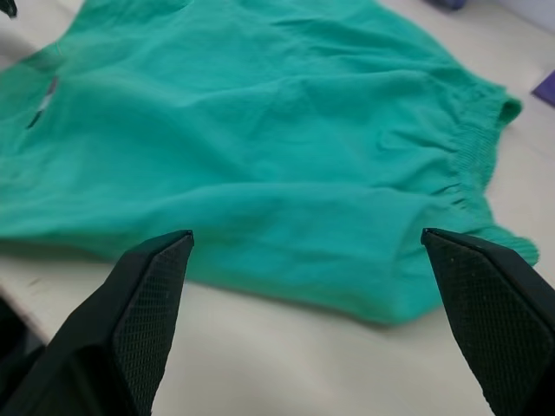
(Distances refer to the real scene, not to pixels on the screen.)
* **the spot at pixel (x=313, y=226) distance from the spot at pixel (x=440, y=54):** 0.27 m
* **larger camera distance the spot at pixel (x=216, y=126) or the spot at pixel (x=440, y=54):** the spot at pixel (x=440, y=54)
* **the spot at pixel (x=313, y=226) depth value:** 0.18 m
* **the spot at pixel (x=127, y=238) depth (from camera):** 0.16 m
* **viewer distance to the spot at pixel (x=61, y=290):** 0.16 m
